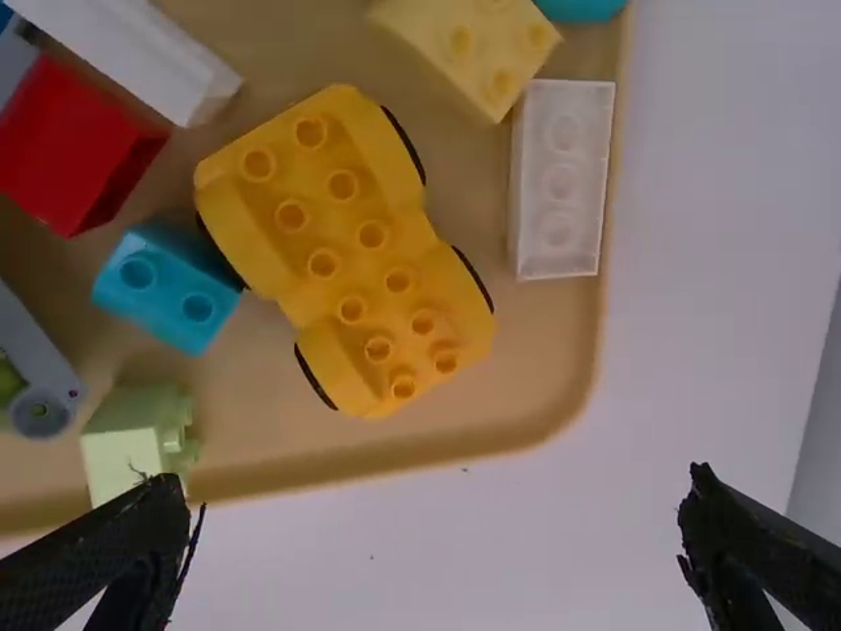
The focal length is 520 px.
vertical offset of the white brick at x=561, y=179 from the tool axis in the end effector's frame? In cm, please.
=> up 3.9 centimeters
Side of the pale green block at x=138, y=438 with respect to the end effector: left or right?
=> left
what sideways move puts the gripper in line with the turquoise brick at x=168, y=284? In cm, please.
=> left 6.9 centimeters
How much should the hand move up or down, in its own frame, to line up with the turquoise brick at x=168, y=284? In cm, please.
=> up 2.2 centimeters
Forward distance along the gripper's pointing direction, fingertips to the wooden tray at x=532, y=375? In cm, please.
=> 10.5 centimeters
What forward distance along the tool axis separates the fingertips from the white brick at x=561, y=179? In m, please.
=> 0.106 meters
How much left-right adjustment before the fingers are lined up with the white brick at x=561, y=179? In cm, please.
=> right 4.3 centimeters
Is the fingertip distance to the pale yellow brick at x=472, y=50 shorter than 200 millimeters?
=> yes
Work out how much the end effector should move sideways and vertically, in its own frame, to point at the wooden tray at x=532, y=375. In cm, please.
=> right 4.0 centimeters and down 3.7 centimeters
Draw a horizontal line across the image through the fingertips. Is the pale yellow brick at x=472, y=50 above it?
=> yes
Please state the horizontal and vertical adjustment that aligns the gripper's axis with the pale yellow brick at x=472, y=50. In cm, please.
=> right 1.1 centimeters and up 7.8 centimeters
